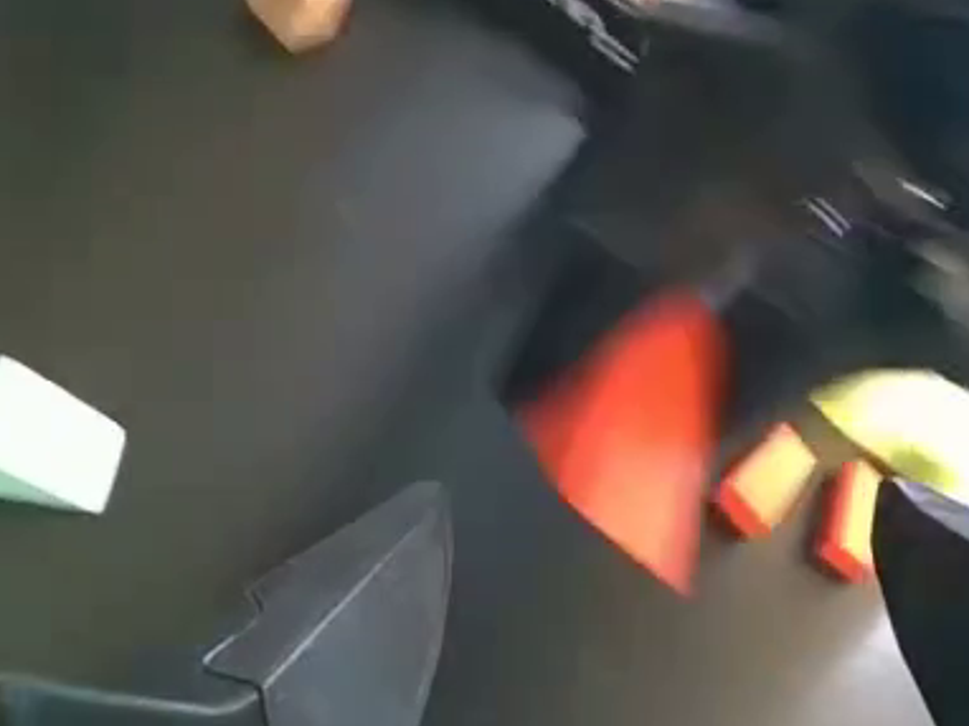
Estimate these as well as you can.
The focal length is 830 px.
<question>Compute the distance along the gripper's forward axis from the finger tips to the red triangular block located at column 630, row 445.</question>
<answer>around 0.041 meters</answer>
